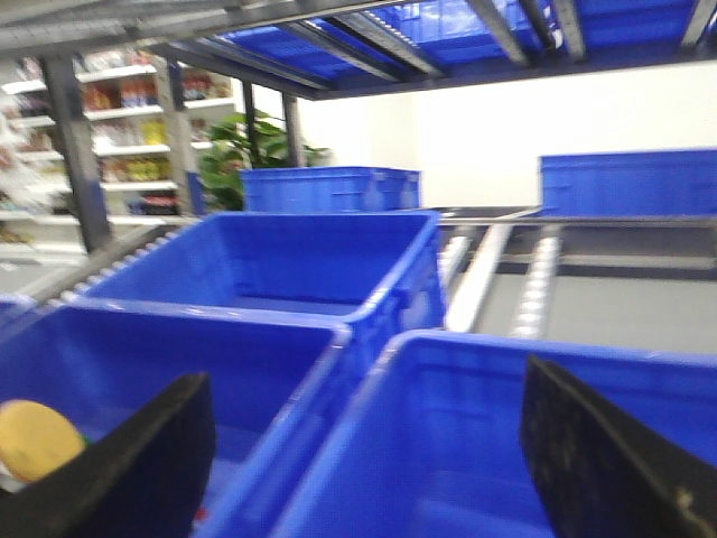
- Estimate, in the real 3D scene, the distance from the point at (269,66) to the point at (682,231).
(A) 132 centimeters
(B) 289 centimeters
(C) 61 centimeters
- (A) 132 centimeters
- Say which is more distant from the camera: the point at (81,139) or the point at (179,120).
(A) the point at (179,120)
(B) the point at (81,139)
- (A) the point at (179,120)
- Is the point at (127,442) more distant from the camera than 20 centimeters?
(A) Yes
(B) No
- (B) No
